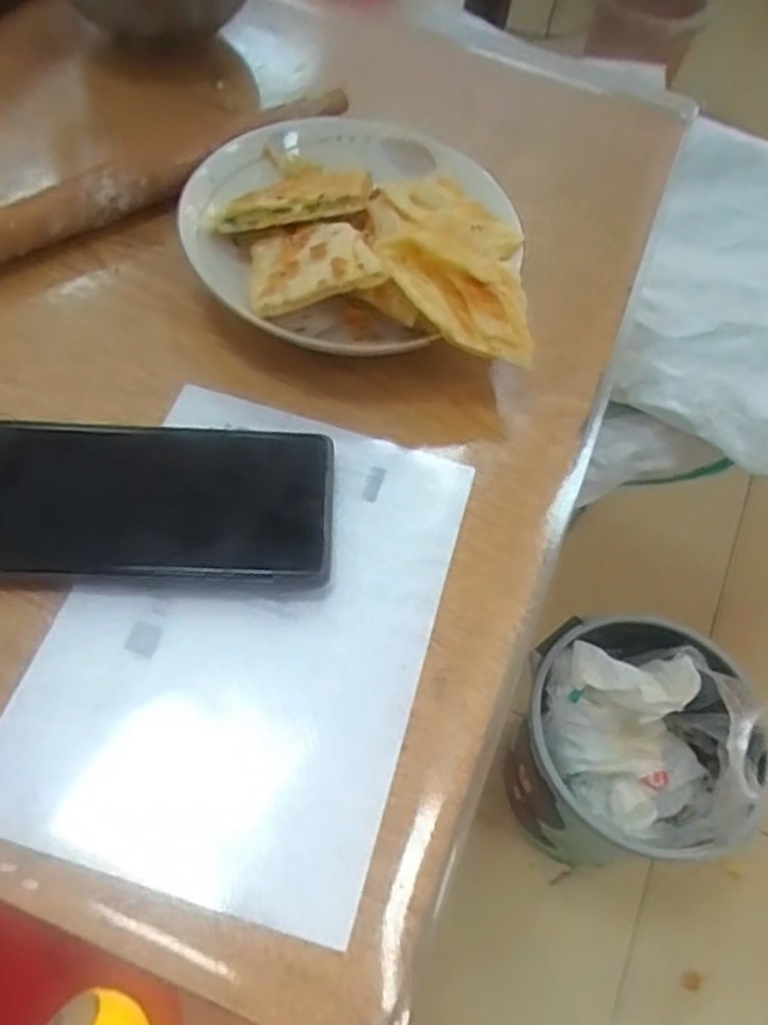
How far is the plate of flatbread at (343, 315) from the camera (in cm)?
41.1
